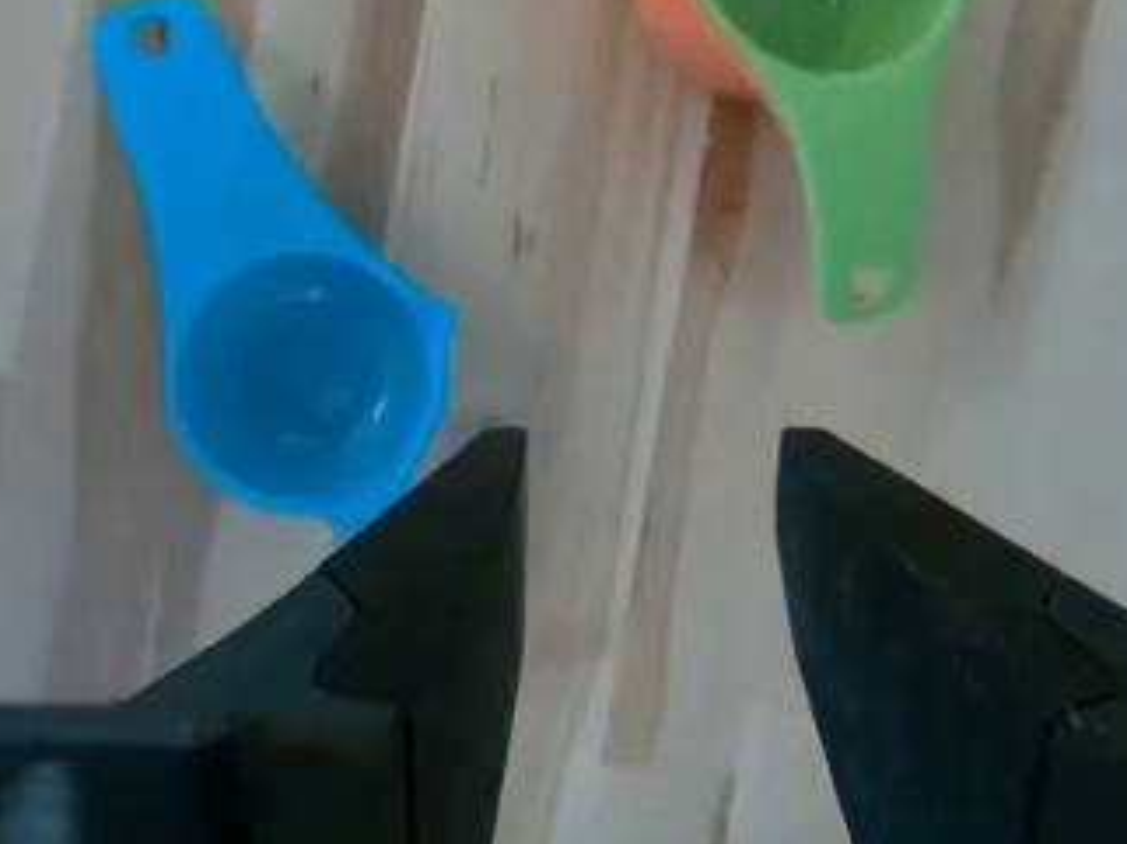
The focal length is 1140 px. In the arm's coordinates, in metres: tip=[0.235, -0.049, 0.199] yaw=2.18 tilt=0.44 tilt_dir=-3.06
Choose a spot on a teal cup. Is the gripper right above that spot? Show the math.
Teal cup: at (271, 330)
Where the gripper would land: (442, 379)
Offset right in the picture ≈ -0.043 m
Offset up in the picture ≈ 0.012 m
Picture right, in the arm's axes = (cos(yaw), sin(yaw)) = (cos(2.18), sin(2.18)) = (-0.572, 0.820)
Picture up, in the arm's axes = (-sin(yaw), cos(yaw)) = (-0.820, -0.572)
Move = offset right * picture right + offset up * picture up = -0.043 * (-0.572, 0.820) + 0.012 * (-0.820, -0.572) = (0.015, -0.042) m
New position = tip + move = (0.235, -0.049) + (0.015, -0.042) = (0.250, -0.091) m
Length of the move = sqrt(0.015^2 + (-0.042)^2) = 0.045 m
Lined up (within 0.02 m)? 0.045 >= 0.02, so no
